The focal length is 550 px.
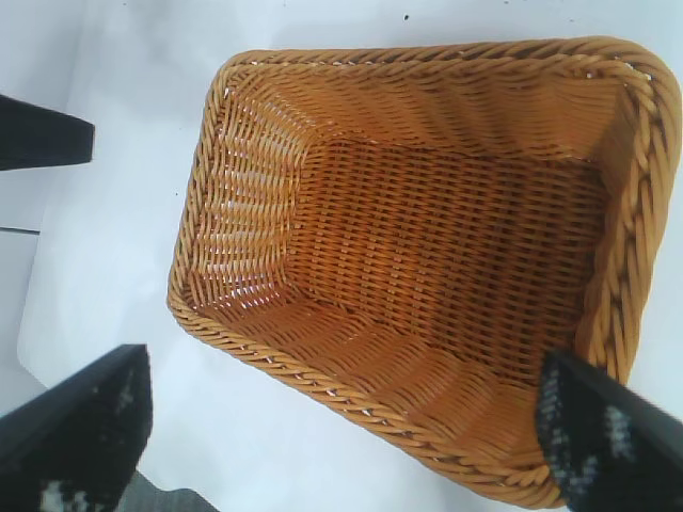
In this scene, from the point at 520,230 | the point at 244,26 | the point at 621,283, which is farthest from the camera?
the point at 244,26

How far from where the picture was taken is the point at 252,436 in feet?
1.48

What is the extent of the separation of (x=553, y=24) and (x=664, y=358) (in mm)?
192

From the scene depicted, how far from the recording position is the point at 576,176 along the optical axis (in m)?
0.29

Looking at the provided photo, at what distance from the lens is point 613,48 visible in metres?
0.21

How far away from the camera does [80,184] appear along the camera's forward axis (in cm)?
64.8

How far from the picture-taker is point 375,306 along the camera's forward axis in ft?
1.19

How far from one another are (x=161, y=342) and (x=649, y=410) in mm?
501

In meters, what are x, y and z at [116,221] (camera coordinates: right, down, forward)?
(-0.254, -0.023, 0.595)

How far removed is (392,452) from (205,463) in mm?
200

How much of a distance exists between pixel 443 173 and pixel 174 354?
1.057 ft

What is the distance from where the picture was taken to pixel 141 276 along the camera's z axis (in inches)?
21.95

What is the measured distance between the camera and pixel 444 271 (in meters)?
0.33

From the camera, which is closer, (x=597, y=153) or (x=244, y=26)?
(x=597, y=153)

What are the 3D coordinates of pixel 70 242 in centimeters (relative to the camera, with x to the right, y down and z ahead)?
(-33.0, 0.0, 64.9)

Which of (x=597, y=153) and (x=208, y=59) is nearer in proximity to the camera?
(x=597, y=153)

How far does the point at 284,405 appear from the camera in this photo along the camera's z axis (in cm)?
42.9

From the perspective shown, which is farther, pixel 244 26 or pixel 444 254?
pixel 244 26

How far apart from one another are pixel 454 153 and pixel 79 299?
0.49 m

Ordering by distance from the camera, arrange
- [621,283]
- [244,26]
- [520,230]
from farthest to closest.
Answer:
[244,26] → [520,230] → [621,283]

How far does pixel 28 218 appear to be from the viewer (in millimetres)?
690

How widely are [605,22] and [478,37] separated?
0.233 ft

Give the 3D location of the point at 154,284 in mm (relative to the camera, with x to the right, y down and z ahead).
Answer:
(-194, 41, 542)
